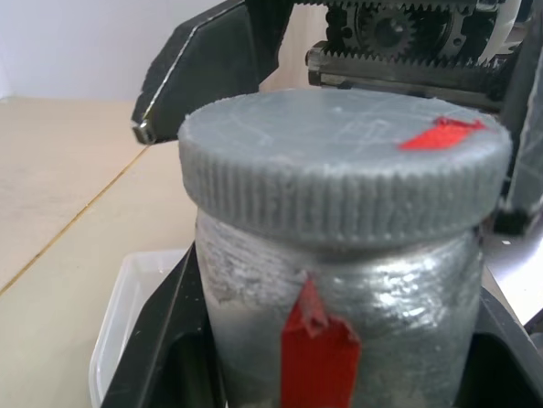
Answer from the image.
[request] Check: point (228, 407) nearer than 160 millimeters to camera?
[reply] Yes.
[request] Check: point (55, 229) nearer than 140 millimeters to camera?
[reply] No.
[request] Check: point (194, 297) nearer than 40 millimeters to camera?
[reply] No.
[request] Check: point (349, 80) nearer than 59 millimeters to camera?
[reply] No.
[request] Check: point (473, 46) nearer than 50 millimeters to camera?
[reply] No.
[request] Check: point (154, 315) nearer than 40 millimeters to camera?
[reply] No.
